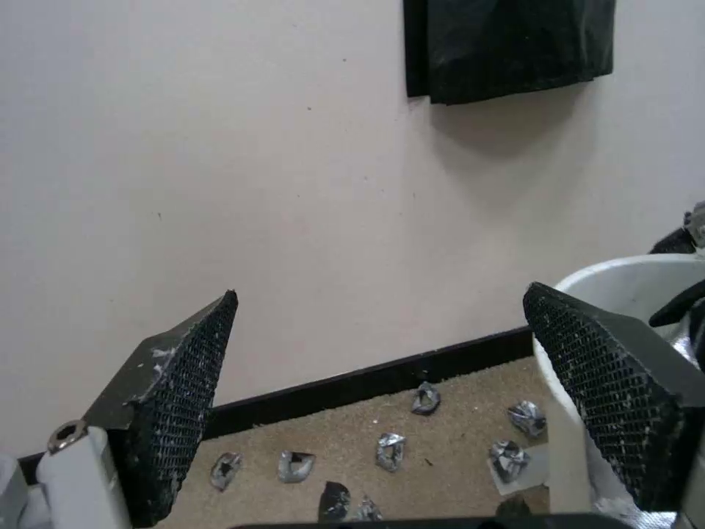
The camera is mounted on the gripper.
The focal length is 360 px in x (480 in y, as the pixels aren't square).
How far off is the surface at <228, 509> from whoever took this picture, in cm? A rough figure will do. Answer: Around 60cm.
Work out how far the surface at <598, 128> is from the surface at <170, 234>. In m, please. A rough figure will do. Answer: Around 0.71m.
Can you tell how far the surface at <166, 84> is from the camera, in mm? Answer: Around 510mm.
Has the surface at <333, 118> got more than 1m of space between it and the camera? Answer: No.
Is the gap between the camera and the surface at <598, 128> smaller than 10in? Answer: No.
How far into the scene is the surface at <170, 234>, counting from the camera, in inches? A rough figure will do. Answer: Around 23in.
